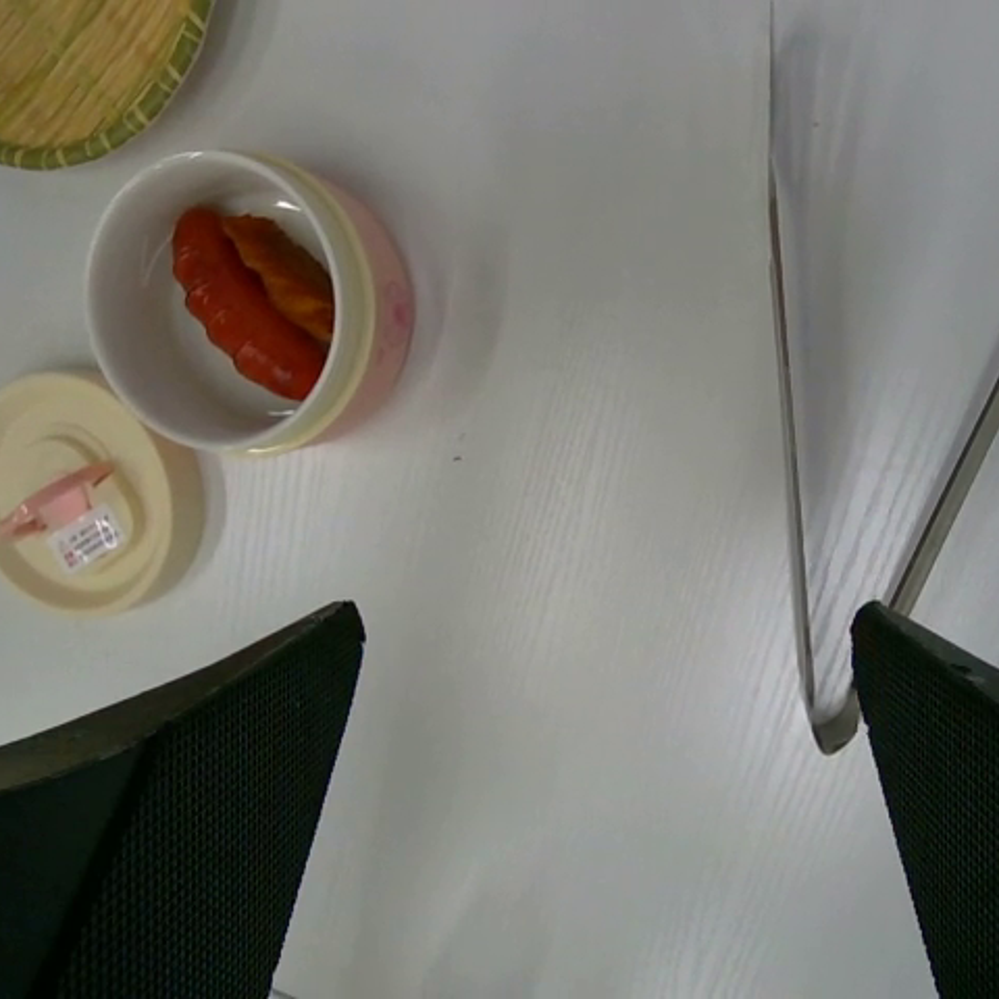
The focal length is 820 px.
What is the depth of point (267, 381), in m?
0.309
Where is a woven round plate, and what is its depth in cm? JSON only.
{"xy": [61, 78], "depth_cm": 34.2}
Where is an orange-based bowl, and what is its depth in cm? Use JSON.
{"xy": [161, 363], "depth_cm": 32.8}
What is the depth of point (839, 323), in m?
0.311
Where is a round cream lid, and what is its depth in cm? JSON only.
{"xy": [84, 504], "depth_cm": 36.7}
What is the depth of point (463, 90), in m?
0.322
